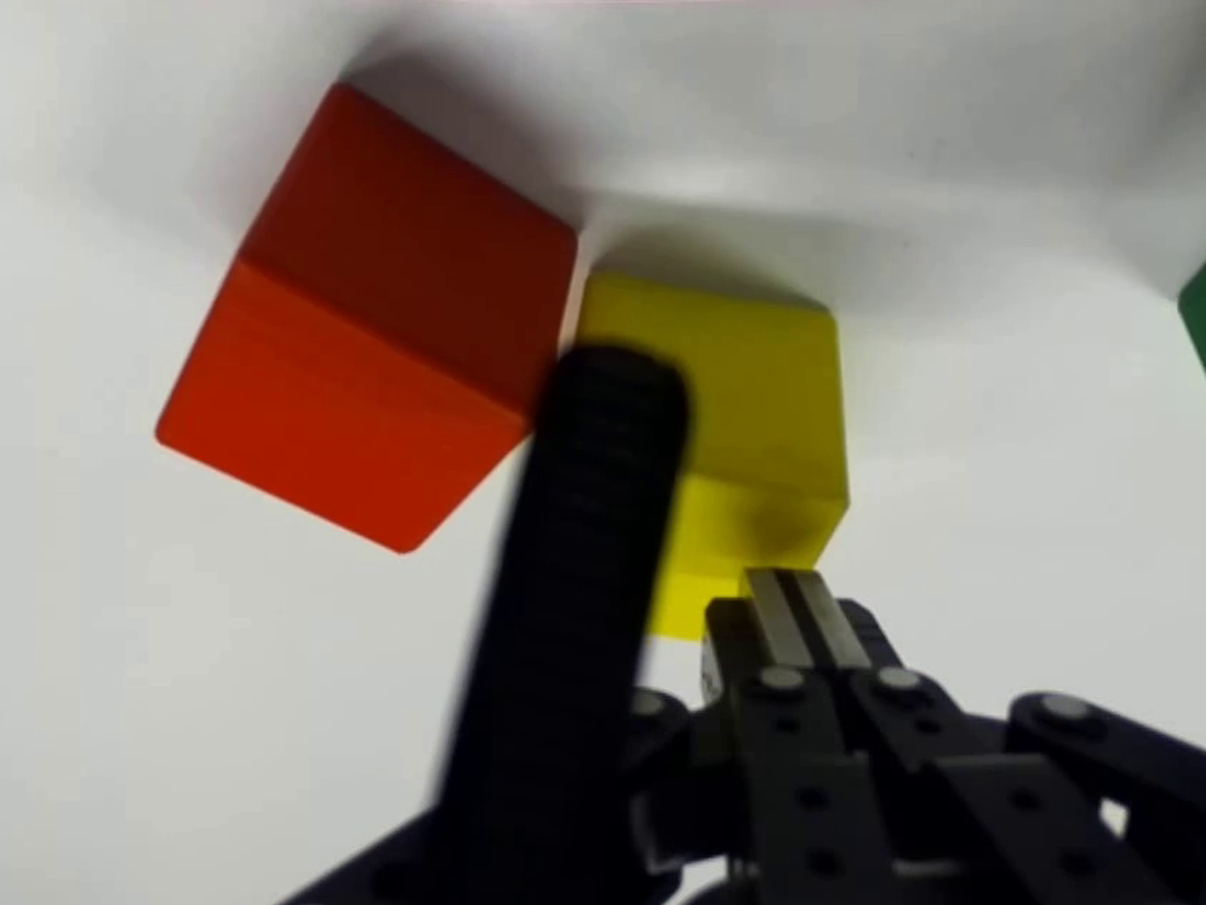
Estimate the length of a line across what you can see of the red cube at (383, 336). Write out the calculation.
Real size ≈ 6.8 cm
Edges: (303, 508), (466, 161)
Size in the image = √((466 − 303)² + (508 − 161)²) = 383 px
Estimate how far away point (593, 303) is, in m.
0.186
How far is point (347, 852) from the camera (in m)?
0.481
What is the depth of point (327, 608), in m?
0.304
